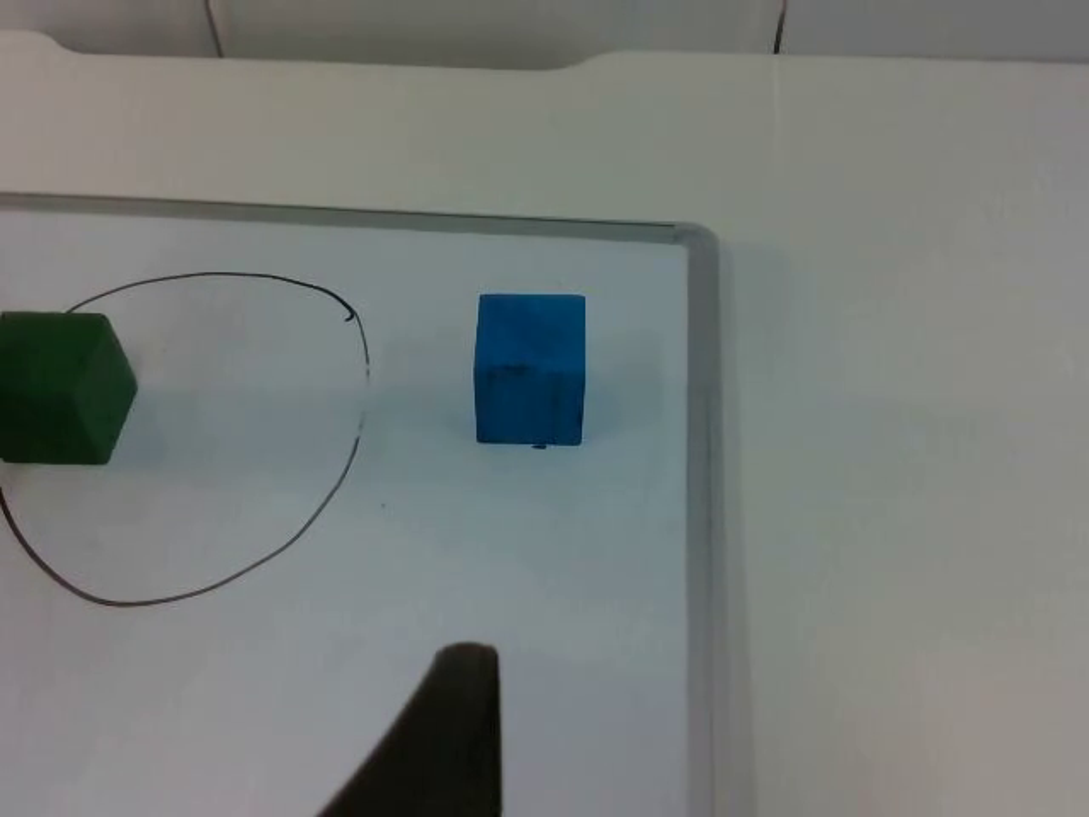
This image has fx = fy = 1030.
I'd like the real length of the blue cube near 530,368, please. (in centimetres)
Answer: Probably 6.9 centimeters.
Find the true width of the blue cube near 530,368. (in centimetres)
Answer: About 4.8 centimeters, judging by the image.
